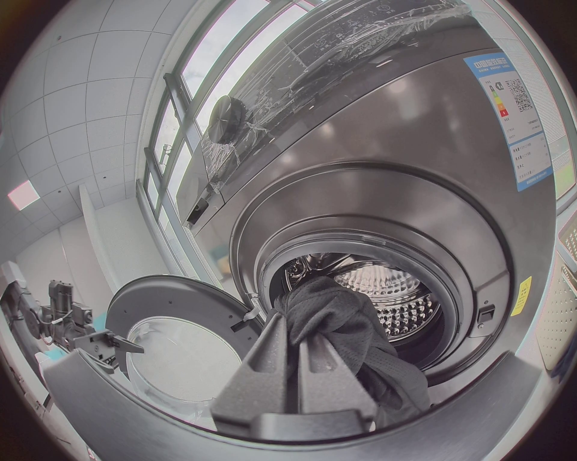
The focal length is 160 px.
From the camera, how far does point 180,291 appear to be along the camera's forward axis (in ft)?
0.870

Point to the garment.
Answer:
(337, 318)

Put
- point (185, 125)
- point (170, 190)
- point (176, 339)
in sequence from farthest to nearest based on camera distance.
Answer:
point (170, 190) > point (185, 125) > point (176, 339)

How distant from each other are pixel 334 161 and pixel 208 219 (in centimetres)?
24.9

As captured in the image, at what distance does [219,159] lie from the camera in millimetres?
193

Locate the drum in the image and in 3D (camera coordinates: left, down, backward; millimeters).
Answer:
(385, 294), at (-309, 205, -433)

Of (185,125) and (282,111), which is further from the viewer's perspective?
(185,125)

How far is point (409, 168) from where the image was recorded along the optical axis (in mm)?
99

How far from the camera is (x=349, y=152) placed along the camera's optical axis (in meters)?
0.119

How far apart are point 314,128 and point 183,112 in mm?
1912

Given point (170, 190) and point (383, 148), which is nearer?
point (383, 148)

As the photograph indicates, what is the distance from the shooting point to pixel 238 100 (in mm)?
144

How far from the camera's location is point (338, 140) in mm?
119

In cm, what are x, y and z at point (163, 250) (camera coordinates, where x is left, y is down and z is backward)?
(319.1, 49.9, -329.3)

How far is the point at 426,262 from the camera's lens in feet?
0.389

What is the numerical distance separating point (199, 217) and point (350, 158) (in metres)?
0.295

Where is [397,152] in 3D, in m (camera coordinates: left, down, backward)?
(-0.085, -0.061, -0.099)

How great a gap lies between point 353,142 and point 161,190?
317.8cm

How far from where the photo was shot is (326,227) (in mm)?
167
